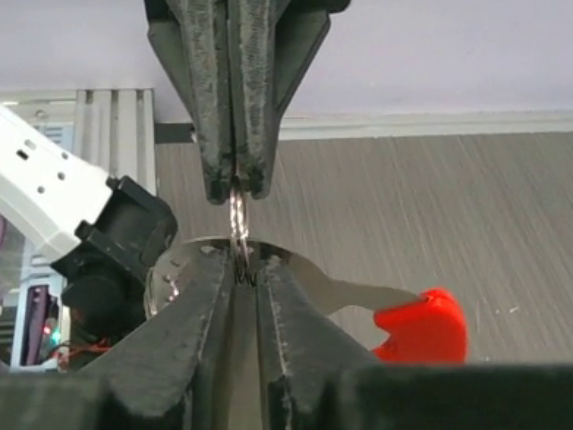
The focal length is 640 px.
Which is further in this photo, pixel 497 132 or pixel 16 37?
pixel 497 132

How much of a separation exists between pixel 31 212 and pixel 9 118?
0.217 ft

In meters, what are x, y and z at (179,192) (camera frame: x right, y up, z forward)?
(-0.114, 0.024, 0.668)

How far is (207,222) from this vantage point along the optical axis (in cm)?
64.9

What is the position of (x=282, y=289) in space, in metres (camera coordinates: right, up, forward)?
(-0.001, -0.014, 0.118)

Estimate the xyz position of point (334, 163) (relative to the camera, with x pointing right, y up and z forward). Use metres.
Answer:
(0.054, 0.059, 0.722)

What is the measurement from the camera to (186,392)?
0.239ft

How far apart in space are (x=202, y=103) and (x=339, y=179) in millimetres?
584

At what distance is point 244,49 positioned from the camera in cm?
12.7

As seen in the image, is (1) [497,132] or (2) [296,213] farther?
(1) [497,132]

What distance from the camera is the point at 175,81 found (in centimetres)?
16.3

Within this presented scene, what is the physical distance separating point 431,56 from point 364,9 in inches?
4.74

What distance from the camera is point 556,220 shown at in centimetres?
70.7

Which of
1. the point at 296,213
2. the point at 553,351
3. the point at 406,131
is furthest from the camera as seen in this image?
the point at 406,131

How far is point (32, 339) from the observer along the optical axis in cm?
54.2

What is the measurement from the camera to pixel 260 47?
0.419ft

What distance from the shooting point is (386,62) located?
2.576 ft

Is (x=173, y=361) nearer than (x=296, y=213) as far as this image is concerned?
Yes

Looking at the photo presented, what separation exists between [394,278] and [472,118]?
0.987 feet

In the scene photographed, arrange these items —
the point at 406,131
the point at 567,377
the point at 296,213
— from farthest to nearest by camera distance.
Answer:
the point at 406,131 → the point at 296,213 → the point at 567,377

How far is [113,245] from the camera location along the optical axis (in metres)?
0.438

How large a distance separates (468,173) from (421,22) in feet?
0.610

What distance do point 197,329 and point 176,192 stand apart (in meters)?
0.581
